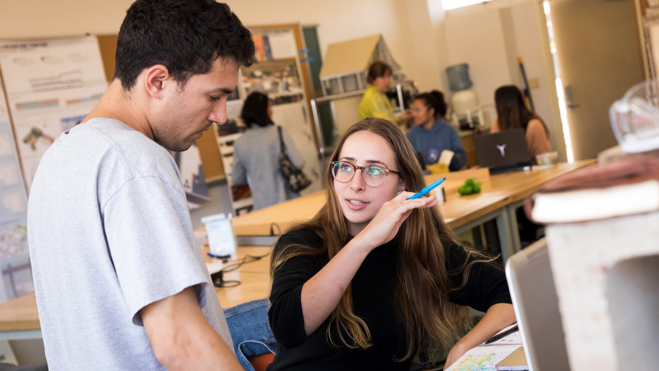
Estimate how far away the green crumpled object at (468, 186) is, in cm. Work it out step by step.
Endpoints: (457, 189), (481, 184)
Real size: about 14.2 cm
Size in the image = sqrt((481 - 457)^2 + (189 - 184)^2) = 25 px
Focal length: about 630 px
Depth = focal length * real size / size in the image = 630 * 14.2 / 25 = 357.8 cm
